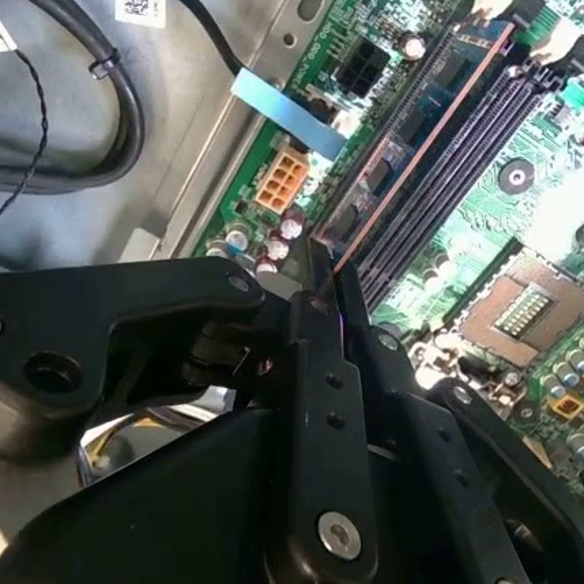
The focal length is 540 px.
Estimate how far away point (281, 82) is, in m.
0.172
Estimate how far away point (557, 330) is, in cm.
20.6
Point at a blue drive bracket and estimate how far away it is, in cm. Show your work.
Pixel: (321, 138)
Edge pixels: (235, 78), (339, 150)
Size in the image = sqrt((339 - 235)**2 + (150 - 78)**2) = 126 px
Physical size ~ 3.6 cm
Distance = focal length * physical size / size in the image = 540 * 3.6 / 126 = 15.4 cm
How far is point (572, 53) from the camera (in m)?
0.144
